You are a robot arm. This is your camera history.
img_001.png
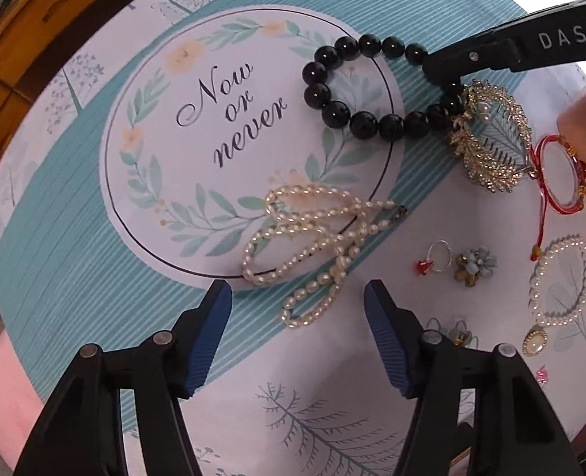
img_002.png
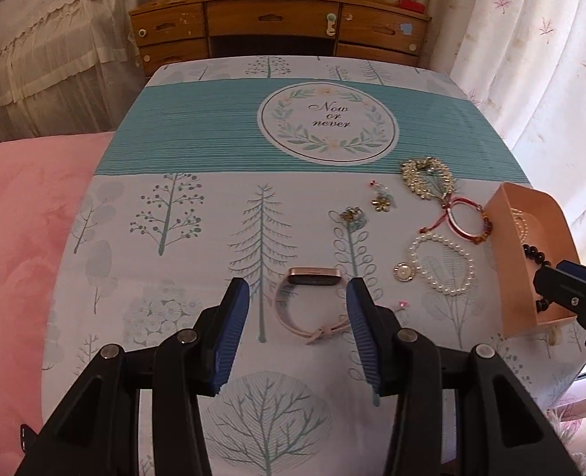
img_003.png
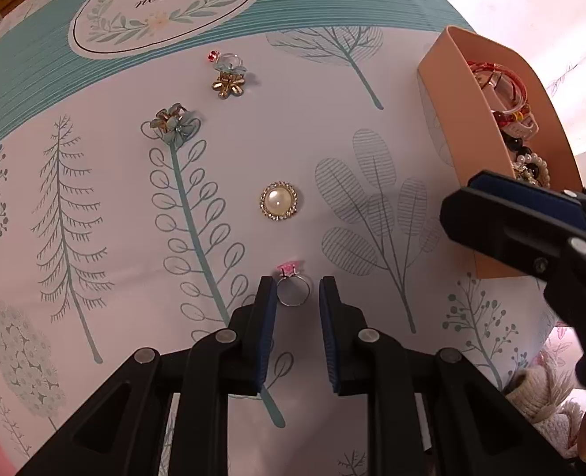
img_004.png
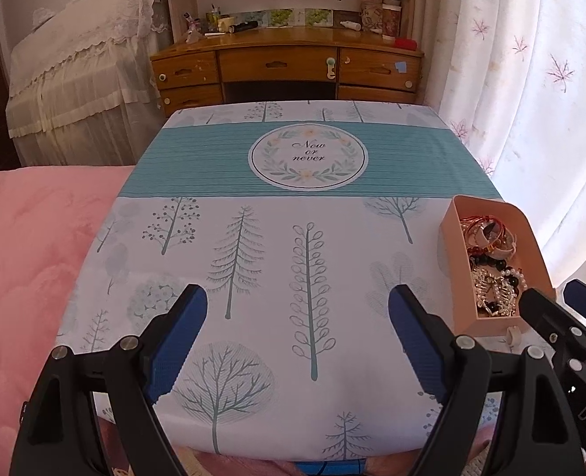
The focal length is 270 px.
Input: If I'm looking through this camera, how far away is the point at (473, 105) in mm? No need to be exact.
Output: Looking through the camera, the point at (473, 105) is about 605 mm away.
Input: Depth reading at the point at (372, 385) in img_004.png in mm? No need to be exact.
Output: The camera depth at the point at (372, 385) in img_004.png is 224 mm.
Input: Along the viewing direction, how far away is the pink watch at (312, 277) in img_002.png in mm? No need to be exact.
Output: From the lens, the pink watch at (312, 277) in img_002.png is about 223 mm away.
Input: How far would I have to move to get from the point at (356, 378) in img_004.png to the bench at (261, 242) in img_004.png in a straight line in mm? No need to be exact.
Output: As the crow flies, the point at (356, 378) in img_004.png to the bench at (261, 242) in img_004.png is 195 mm.
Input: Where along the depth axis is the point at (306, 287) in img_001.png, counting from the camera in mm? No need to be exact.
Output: The point at (306, 287) in img_001.png appears at a camera distance of 143 mm.
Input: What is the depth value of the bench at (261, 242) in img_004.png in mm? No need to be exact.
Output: Measured from the camera, the bench at (261, 242) in img_004.png is 337 mm away.
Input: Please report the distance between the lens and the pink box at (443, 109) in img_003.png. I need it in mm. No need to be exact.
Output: The picture puts the pink box at (443, 109) in img_003.png at a depth of 158 mm.
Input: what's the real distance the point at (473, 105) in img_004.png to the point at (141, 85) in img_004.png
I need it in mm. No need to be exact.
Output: The segment joining the point at (473, 105) in img_004.png and the point at (141, 85) in img_004.png has a length of 1422 mm.
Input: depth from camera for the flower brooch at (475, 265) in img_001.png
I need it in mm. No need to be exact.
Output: The distance between the lens and the flower brooch at (475, 265) in img_001.png is 131 mm.
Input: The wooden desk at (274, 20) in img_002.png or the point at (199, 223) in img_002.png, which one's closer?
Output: Measured from the camera, the closer of the point at (199, 223) in img_002.png and the wooden desk at (274, 20) in img_002.png is the point at (199, 223) in img_002.png.
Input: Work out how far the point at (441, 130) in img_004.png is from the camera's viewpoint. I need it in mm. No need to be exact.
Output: The distance between the lens and the point at (441, 130) in img_004.png is 514 mm.
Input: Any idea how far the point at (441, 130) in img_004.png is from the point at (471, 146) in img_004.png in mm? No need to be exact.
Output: The Euclidean distance from the point at (441, 130) in img_004.png to the point at (471, 146) in img_004.png measures 178 mm.
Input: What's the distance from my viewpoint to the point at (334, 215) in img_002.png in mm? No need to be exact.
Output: The camera is separated from the point at (334, 215) in img_002.png by 276 mm.
